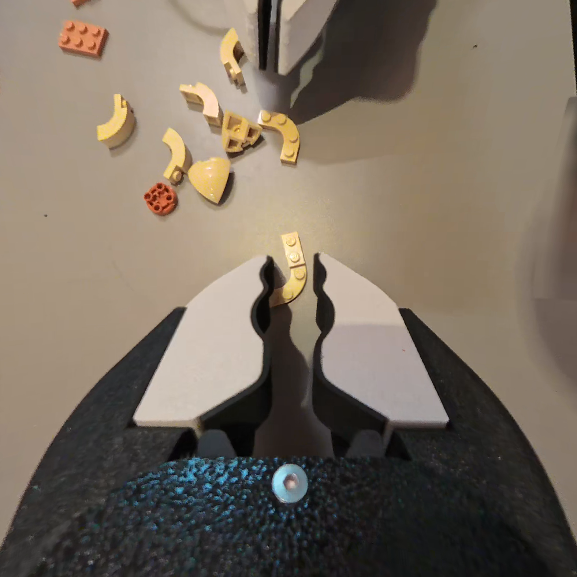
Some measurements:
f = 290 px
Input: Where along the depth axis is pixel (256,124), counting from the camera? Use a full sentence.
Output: The depth of pixel (256,124) is 153 millimetres.
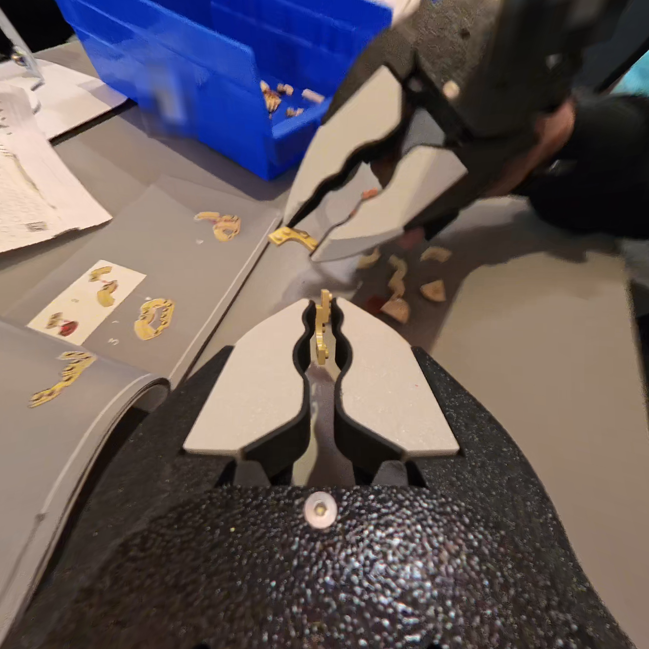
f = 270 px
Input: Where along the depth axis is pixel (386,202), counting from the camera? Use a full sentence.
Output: The depth of pixel (386,202) is 146 millimetres.
